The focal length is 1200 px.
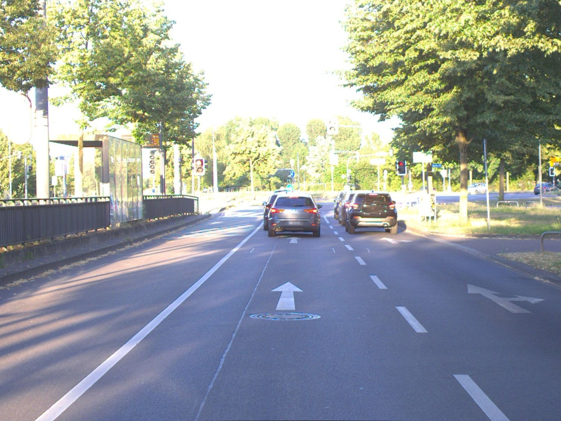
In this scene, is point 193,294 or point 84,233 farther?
point 84,233

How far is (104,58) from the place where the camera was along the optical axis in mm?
32256

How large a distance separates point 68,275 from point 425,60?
76.2ft

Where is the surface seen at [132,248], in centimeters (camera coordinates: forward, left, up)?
(3111, 383, -97)

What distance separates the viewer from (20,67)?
23.3 m

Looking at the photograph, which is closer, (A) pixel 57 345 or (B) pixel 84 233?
(A) pixel 57 345

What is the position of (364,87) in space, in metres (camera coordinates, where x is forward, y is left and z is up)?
(44.80, -3.12, 4.55)

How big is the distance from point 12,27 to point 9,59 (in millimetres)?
691

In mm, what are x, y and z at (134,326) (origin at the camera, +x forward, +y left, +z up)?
(13639, 1655, -1307)

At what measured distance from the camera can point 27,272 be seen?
20285 mm

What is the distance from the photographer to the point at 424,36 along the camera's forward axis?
130 feet

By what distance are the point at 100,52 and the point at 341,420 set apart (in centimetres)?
2538

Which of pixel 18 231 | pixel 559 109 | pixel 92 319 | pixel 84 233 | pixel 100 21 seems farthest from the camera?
pixel 559 109

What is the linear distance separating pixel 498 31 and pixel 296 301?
751 centimetres

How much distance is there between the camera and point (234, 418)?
26.5ft

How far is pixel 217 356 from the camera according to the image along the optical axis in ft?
36.6

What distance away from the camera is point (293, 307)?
52.2 ft

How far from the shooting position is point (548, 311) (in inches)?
620

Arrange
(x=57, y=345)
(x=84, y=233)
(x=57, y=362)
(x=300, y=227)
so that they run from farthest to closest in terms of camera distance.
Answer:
(x=300, y=227) > (x=84, y=233) > (x=57, y=345) > (x=57, y=362)

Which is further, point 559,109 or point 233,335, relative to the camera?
point 559,109

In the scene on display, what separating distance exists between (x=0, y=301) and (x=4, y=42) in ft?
27.2

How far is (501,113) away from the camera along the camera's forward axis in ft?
132

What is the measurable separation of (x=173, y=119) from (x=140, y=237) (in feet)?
36.2
